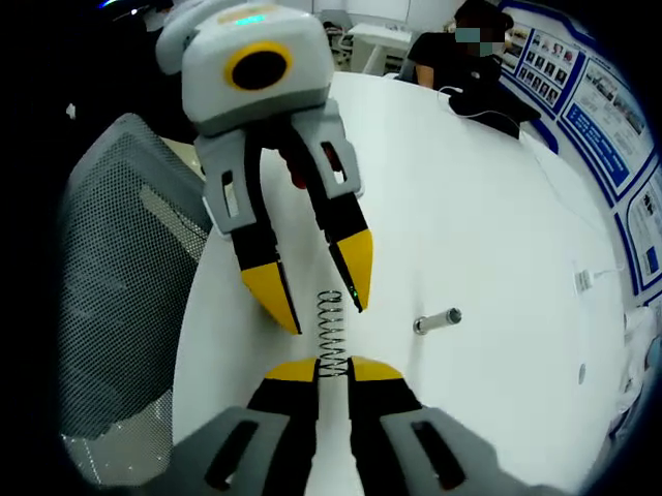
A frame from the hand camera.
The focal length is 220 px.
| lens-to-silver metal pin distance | 166 millimetres |
